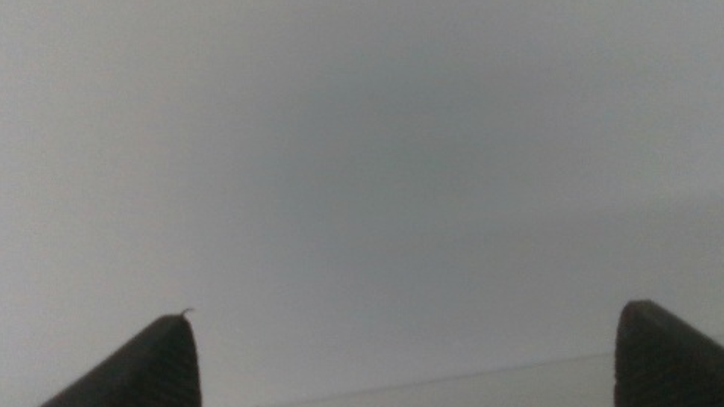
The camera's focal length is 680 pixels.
What depth does the camera see the spot at column 720, row 90 at? No need to be exact. ~61 centimetres
From this vantage point, how far off is the spot at column 374, row 220? No need to be exact. ~63 centimetres
How much farther from the camera is the spot at column 565, row 270 than the spot at column 53, row 115? No need to be exact. ~11 centimetres
Is the distance from the camera to the spot at column 591, row 397 smaller than the distance from the camera to the spot at column 371, row 17? (Y/N) N
How far is it from the spot at column 53, row 115 over to the spot at column 720, row 90? No need to be exact. ~58 centimetres
Judging from the image, how far is the spot at column 565, row 270 from the spot at column 371, row 17? No need to be exact. ~32 centimetres
